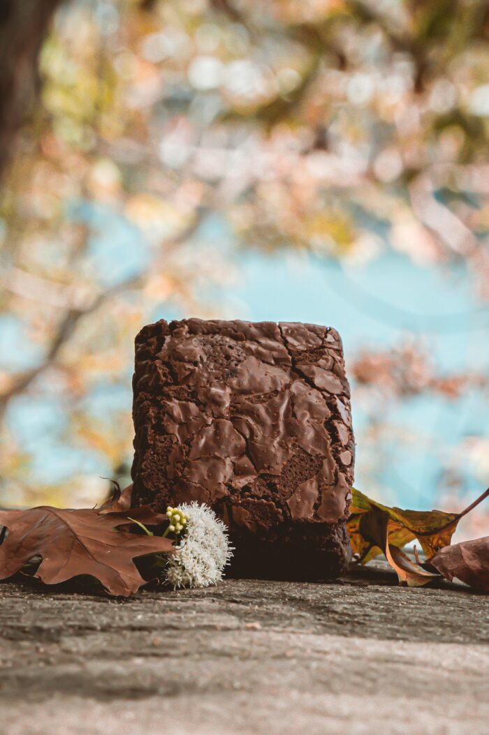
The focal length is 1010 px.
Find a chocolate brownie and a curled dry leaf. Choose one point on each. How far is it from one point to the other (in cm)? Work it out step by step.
Chocolate brownie: pixel (249, 438), depth ≈ 28.5 cm
Curled dry leaf: pixel (392, 551), depth ≈ 29.9 cm
Difference in the image plane ≈ 5.5 cm
Depth difference = 29.9 - 28.5 = 1.4 cm
Distance = √(difference in the image plane² + depth difference²) = √(5.5² + 1.4²) = 5.7 cm
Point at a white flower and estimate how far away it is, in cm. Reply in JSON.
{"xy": [199, 550], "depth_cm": 26.2}
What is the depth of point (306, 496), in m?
0.279
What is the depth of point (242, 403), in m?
0.289
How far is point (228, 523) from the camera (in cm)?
27.7
